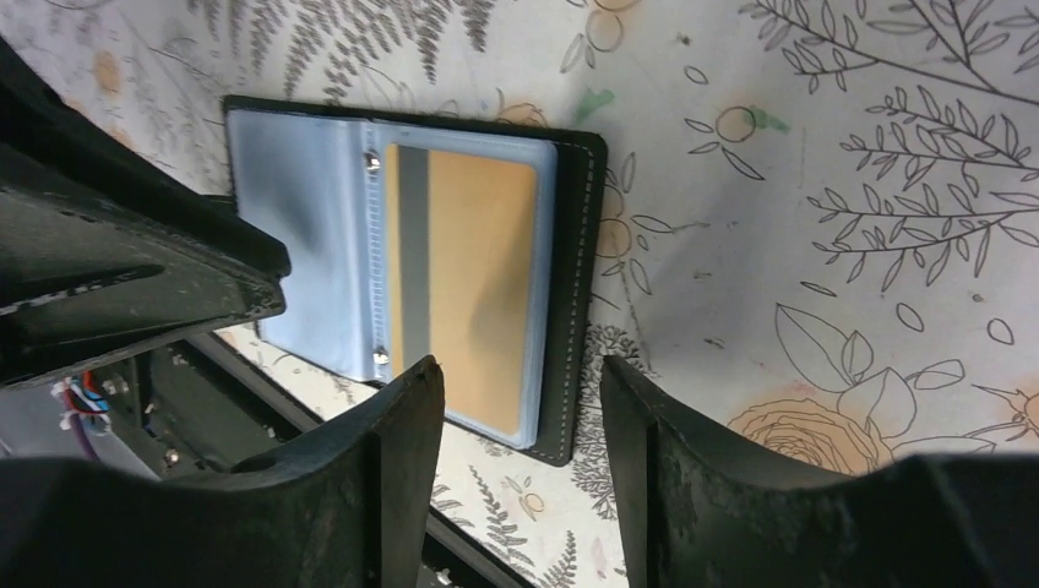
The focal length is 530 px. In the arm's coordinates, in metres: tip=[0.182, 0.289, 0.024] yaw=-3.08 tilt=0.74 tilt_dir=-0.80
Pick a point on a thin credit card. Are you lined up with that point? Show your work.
Thin credit card: pixel (460, 196)
Going straight down, the gripper lands at: (537, 353)
Gap right in the image ≈ -0.025 m
Gap up in the image ≈ 0.044 m
Image right, in the arm's axes = (cos(yaw), sin(yaw)) = (cos(-3.08), sin(-3.08)) = (-0.998, -0.062)
Image up, in the arm's axes = (-sin(yaw), cos(yaw)) = (0.062, -0.998)
Move = gap right × image right + gap up × image up = -0.025 × (-0.998, -0.062) + 0.044 × (0.062, -0.998) = (0.028, -0.042) m
Goal = tip + move = (0.182, 0.289) + (0.028, -0.042) = (0.210, 0.247) m
Distance to move = √(0.028² + (-0.042)²) = 0.050 m
Lined up (within 0.02 m)? 0.050 ≥ 0.02, so no
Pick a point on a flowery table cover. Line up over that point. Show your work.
Flowery table cover: pixel (816, 263)
Going straight down, the gripper lands at: (537, 353)
Gap right in the image ≈ 0.067 m
Gap up in the image ≈ 0.034 m
Image right, in the arm's axes = (cos(yaw), sin(yaw)) = (cos(-3.08), sin(-3.08)) = (-0.998, -0.062)
Image up, in the arm's axes = (-sin(yaw), cos(yaw)) = (0.062, -0.998)
Move = gap right × image right + gap up × image up = 0.067 × (-0.998, -0.062) + 0.034 × (0.062, -0.998) = (-0.065, -0.038) m
Goal = tip + move = (0.182, 0.289) + (-0.065, -0.038) = (0.117, 0.251) m
Distance to move = √((-0.065)² + (-0.038)²) = 0.075 m
Already lined up (within 0.02 m)? 0.075 ≥ 0.02, so no
